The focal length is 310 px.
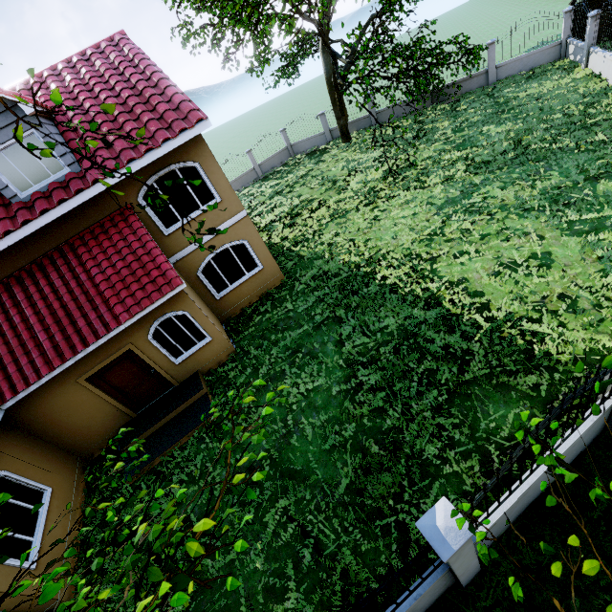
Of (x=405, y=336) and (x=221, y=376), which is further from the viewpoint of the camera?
(x=221, y=376)

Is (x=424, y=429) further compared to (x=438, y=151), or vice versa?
(x=438, y=151)

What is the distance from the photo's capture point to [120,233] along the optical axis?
9109 mm

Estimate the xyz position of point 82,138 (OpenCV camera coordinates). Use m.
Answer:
(-6.58, -4.94, 9.02)

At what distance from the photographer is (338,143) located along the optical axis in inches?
941

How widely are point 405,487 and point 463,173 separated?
1256cm

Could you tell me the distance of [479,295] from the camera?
28.4ft

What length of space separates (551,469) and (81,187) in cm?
1074

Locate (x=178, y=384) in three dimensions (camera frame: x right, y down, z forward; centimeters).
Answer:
(-430, 266, 1031)

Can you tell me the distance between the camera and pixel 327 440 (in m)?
7.43

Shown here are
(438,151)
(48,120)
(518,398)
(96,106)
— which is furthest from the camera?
(438,151)

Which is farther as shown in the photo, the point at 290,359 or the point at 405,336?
the point at 290,359

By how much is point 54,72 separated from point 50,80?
2.36ft

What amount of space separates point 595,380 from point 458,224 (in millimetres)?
8314

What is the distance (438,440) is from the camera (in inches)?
257

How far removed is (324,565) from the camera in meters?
5.81

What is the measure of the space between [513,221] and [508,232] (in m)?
0.72

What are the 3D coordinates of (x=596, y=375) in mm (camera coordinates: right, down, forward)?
(3629, 867, 3826)

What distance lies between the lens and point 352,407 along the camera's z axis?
7438 mm

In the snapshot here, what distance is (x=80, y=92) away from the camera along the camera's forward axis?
32.0 ft

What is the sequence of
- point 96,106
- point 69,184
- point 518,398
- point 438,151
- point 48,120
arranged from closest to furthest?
point 518,398
point 69,184
point 48,120
point 96,106
point 438,151

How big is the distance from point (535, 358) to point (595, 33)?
60.5ft

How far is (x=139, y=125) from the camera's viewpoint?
8.93m
